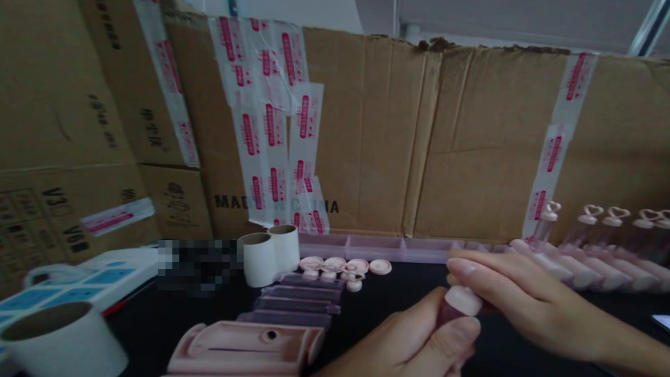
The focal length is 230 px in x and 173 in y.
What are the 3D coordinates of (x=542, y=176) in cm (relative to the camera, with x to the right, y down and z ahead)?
(38.7, -3.3, 34.5)

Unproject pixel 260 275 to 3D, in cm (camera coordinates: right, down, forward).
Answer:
(-10.8, 17.6, 37.5)

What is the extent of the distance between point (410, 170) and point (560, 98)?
0.949ft

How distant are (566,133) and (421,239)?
1.239 feet

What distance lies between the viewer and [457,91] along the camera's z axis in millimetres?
335

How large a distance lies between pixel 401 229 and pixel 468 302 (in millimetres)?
320

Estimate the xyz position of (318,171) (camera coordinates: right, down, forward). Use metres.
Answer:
(-0.025, -0.041, 0.431)

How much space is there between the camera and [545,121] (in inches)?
12.32

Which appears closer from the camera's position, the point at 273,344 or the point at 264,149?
the point at 273,344

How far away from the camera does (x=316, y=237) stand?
486mm

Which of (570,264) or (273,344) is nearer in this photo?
(273,344)

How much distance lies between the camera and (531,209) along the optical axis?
14.49 inches

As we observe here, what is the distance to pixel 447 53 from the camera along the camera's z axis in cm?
31.9

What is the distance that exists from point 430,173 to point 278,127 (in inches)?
10.86

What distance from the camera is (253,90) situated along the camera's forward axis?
1.307ft

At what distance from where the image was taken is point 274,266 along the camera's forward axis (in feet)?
1.274

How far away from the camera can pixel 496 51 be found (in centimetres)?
29.8

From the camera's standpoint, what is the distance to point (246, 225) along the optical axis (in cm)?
50.7

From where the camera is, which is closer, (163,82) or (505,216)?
(505,216)

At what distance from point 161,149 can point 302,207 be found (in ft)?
0.833

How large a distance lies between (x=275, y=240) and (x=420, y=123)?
342 millimetres
